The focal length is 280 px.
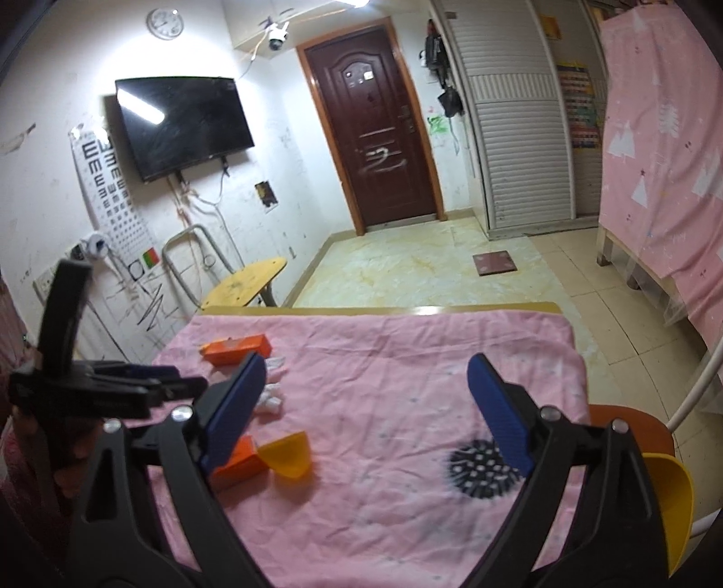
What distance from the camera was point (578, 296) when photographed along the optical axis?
3.911ft

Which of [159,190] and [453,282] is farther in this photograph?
[453,282]

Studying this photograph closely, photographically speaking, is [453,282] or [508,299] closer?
[508,299]

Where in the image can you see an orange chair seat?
(652, 435)

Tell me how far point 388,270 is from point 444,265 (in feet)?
1.356

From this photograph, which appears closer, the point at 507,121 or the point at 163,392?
the point at 163,392

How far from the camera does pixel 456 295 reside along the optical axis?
1.557 m

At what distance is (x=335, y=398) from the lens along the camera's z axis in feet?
0.776

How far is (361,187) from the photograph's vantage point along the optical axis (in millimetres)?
2593

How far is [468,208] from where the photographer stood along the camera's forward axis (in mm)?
2471

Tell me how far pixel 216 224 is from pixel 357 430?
1.471 m

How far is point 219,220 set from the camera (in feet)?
4.486

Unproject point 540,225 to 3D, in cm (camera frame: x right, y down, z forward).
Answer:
(134.0, -45.9, 181.2)

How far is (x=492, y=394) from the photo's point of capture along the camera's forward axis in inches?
3.49

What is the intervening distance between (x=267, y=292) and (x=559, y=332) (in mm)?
1234

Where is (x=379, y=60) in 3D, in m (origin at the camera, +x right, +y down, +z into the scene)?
(0.117, -2.033, 1.907)

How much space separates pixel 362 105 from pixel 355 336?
8.341 feet

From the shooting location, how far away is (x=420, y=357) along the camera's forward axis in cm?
25.0
